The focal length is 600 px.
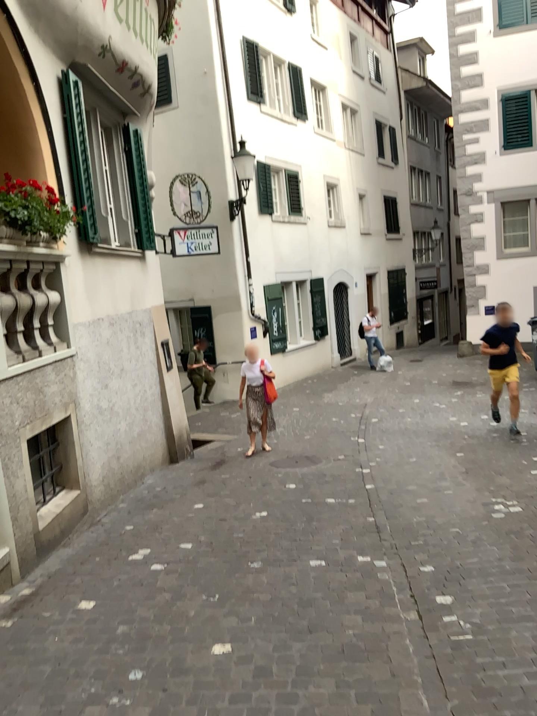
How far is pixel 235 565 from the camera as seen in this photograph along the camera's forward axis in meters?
4.20

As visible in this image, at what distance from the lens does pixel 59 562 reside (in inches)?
172

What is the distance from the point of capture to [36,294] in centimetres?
470

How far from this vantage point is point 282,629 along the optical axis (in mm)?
3238

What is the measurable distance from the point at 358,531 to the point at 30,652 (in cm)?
256

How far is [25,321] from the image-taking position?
4586 millimetres

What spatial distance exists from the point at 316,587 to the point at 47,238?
3.23 meters

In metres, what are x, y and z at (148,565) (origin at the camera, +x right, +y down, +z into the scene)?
(-0.86, 1.48, 4.25)

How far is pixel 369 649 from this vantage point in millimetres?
2990

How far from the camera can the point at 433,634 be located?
3082mm

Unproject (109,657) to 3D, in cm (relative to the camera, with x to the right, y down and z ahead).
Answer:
(-81, 152, 301)

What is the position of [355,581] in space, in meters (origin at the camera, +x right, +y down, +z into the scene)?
(0.55, 1.44, 3.82)

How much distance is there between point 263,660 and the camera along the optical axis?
2.93m

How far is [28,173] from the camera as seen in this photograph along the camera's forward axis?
16.3ft

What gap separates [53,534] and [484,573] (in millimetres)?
3277
